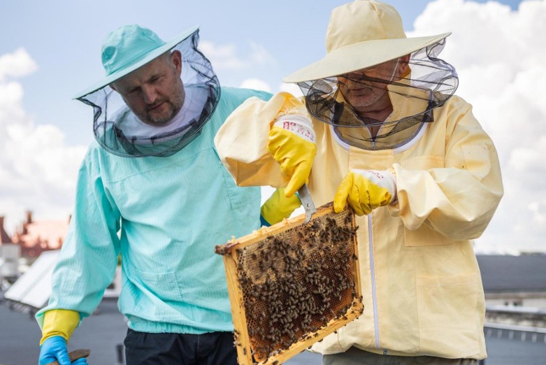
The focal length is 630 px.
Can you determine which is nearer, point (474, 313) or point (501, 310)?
point (474, 313)

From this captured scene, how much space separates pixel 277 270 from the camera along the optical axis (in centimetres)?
186

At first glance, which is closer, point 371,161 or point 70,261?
point 371,161

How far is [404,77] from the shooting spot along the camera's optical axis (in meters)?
2.16

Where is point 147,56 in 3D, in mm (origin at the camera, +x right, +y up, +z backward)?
(-580, 581, -2900)

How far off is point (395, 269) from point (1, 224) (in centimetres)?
6000

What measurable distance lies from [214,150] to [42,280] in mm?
13706

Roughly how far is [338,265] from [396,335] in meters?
0.29

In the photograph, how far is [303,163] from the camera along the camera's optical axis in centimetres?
200

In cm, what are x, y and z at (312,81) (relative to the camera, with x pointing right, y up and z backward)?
(14, 36, -222)

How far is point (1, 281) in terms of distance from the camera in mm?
42832

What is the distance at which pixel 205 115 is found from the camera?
3066 millimetres

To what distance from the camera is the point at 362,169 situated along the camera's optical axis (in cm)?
206

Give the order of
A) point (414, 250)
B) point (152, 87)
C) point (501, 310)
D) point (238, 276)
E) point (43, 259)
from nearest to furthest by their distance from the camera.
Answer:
1. point (238, 276)
2. point (414, 250)
3. point (152, 87)
4. point (501, 310)
5. point (43, 259)

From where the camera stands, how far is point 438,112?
216 cm

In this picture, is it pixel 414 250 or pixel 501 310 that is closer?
pixel 414 250

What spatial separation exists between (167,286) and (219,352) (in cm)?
39

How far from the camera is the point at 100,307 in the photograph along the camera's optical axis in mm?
20425

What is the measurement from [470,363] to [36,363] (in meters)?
7.98

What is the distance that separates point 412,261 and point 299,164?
485 mm

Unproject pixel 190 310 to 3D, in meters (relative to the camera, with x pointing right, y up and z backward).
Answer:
(-0.38, -0.58, -2.86)

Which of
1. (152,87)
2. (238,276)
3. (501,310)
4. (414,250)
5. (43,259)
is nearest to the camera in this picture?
(238,276)

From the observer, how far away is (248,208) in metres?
2.97
